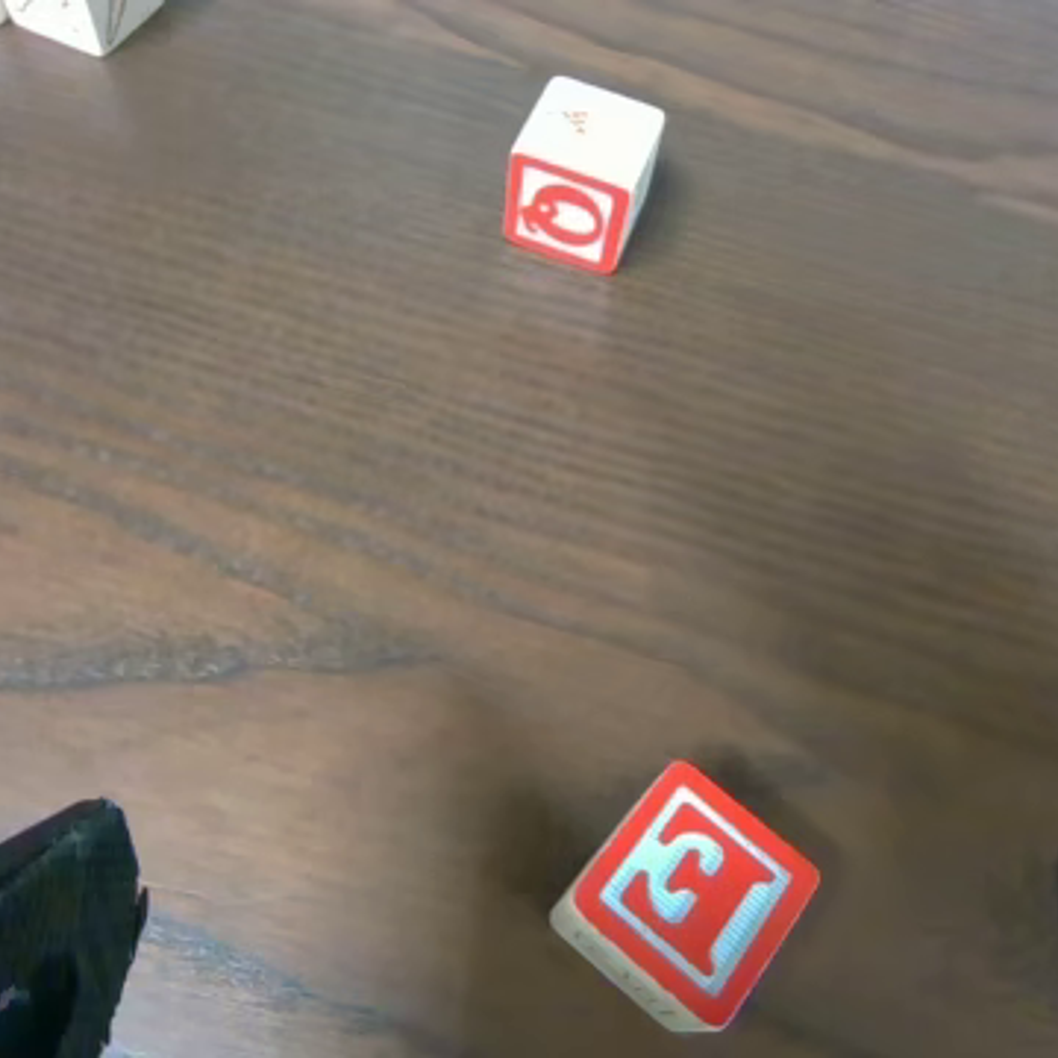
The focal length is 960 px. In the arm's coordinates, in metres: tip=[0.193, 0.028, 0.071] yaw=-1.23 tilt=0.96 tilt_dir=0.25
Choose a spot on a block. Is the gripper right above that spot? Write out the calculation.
Block: at (695, 886)
Spot straight below the gripper: (523, 960)
Gap right in the picture ≈ 0.025 m
Gap up in the picture ≈ 0.009 m
Picture right, in the arm's axes = (cos(yaw), sin(yaw)) = (cos(-1.23), sin(-1.23)) = (0.334, -0.942)
Picture up, in the arm's axes = (-sin(yaw), cos(yaw)) = (0.942, 0.334)
Move = gap right × picture right + gap up × picture up = 0.025 × (0.334, -0.942) + 0.009 × (0.942, 0.334) = (0.017, -0.021) m
Target = tip + move = (0.193, 0.028) + (0.017, -0.021) = (0.210, 0.007) m
Length of the move = √(0.017² + (-0.021)²) = 0.027 m
Lined up (within 0.02 m)? 0.027 ≥ 0.02, so no
